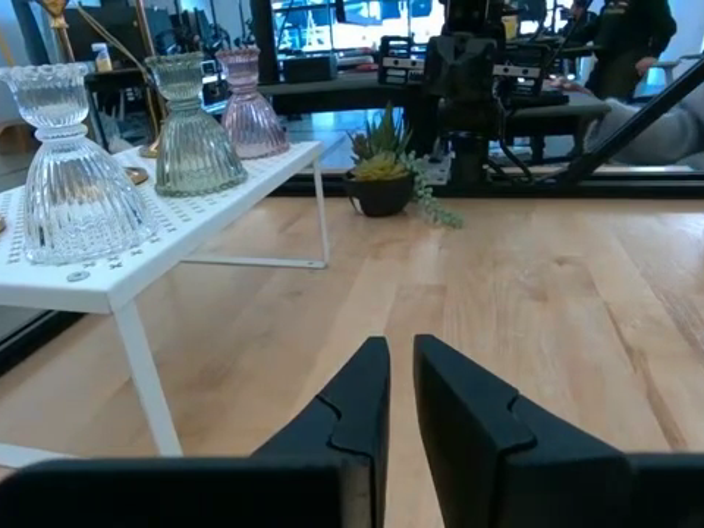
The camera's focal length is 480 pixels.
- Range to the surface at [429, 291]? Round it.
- Estimated at 47 cm.
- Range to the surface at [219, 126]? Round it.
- Estimated at 35 cm.
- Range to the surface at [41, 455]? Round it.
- Estimated at 30 cm.
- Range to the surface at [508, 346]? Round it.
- Estimated at 38 cm.
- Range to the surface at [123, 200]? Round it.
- Estimated at 25 cm.
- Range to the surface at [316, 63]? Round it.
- Estimated at 107 cm.
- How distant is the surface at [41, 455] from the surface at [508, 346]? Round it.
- roughly 34 cm
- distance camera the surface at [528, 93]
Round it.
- 53 cm from the camera.
